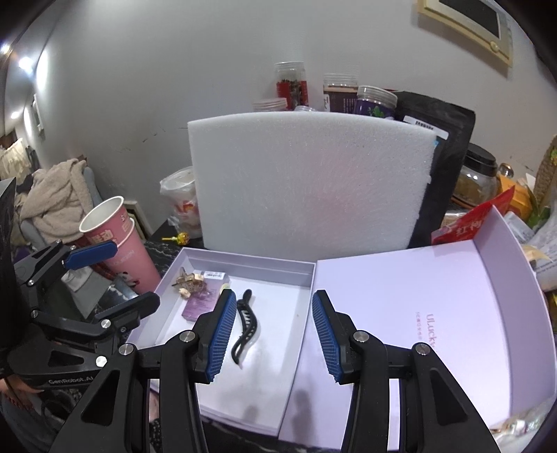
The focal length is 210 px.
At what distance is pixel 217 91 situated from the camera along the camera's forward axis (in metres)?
0.410

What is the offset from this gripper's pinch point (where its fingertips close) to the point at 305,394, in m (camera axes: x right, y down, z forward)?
(0.027, 0.107, 0.028)

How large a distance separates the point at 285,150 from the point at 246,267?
0.181 metres

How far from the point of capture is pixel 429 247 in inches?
8.43

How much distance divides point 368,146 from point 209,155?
22.3 centimetres

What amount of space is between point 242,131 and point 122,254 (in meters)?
0.242

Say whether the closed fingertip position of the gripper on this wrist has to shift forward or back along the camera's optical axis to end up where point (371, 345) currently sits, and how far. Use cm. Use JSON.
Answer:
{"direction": "back", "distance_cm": 6.2}

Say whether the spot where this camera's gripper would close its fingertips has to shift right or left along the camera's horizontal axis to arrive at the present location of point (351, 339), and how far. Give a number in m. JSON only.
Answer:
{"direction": "right", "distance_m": 0.029}

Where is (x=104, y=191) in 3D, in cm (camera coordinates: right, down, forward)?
(-94.4, -25.9, 89.8)

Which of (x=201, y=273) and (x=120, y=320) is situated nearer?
(x=120, y=320)

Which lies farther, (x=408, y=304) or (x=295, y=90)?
(x=295, y=90)

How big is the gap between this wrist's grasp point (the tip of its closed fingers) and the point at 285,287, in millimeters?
200

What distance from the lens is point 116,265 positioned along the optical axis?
0.259 metres

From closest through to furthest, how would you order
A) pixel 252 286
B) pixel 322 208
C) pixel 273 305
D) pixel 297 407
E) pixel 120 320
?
1. pixel 120 320
2. pixel 297 407
3. pixel 322 208
4. pixel 273 305
5. pixel 252 286

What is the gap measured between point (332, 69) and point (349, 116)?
0.789 feet

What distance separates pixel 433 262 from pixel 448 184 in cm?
9.1

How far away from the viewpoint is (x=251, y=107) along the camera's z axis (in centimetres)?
41.6

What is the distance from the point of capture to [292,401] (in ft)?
0.513

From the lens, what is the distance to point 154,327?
267mm

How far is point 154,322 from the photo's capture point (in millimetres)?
268

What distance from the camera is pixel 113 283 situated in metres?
0.368

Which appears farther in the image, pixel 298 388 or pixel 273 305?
pixel 273 305

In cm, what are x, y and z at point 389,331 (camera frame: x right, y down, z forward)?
(10.9, 8.9, 16.9)

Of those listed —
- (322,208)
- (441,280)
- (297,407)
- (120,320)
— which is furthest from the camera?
(322,208)

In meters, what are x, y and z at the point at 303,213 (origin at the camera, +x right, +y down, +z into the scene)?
(0.037, -0.031, 0.271)

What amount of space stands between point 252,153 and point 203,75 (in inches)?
13.54

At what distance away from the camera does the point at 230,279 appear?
0.346m
